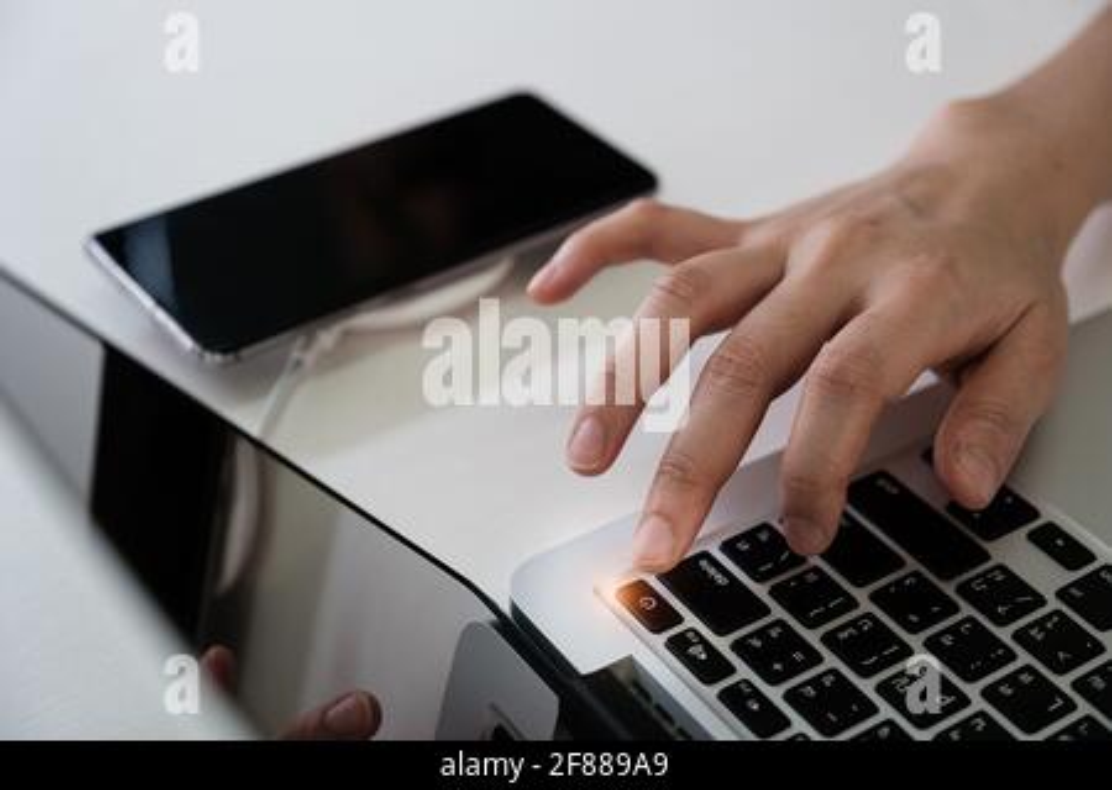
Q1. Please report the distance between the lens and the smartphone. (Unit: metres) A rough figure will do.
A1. Roughly 0.59 m.

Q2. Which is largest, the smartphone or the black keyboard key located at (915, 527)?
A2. The smartphone.

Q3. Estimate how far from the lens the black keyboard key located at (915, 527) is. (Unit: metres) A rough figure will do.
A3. Roughly 0.52 m.

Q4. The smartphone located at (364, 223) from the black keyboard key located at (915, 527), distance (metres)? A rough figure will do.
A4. Roughly 0.17 m.

